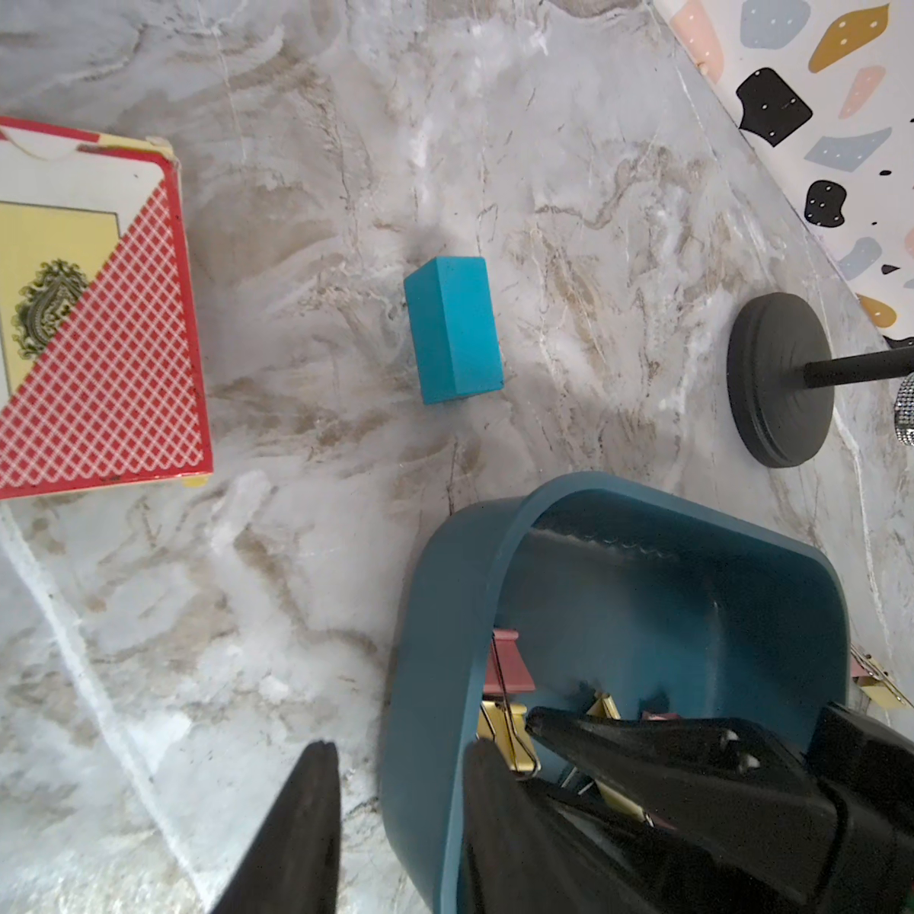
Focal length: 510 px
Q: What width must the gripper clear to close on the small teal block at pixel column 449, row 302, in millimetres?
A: approximately 33 millimetres
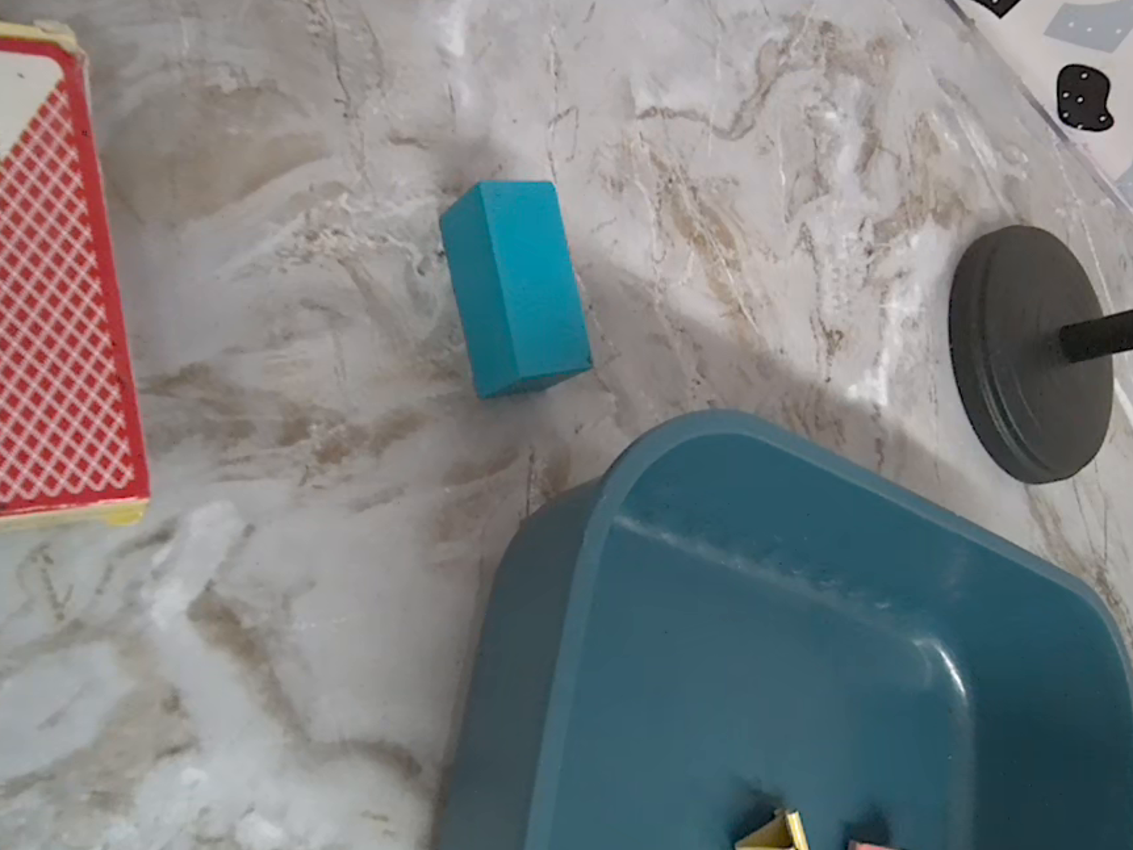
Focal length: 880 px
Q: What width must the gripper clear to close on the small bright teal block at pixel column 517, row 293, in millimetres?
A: approximately 33 millimetres
